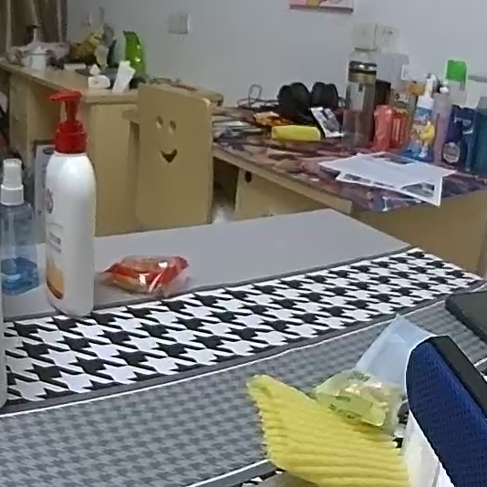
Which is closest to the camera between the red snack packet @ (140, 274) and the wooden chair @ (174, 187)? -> red snack packet
